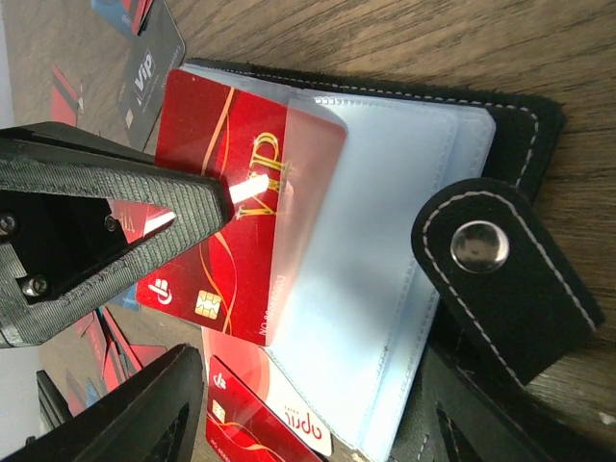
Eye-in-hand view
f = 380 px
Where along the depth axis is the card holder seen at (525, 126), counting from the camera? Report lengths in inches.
Close to 3.0 inches.
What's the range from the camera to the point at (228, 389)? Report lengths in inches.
Roughly 6.8 inches.
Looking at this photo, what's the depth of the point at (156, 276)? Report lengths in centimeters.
About 13.3 centimeters.
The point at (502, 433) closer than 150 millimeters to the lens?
yes
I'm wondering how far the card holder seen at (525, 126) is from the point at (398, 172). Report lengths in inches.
Estimated: 1.1 inches.
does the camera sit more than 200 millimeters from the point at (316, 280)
no
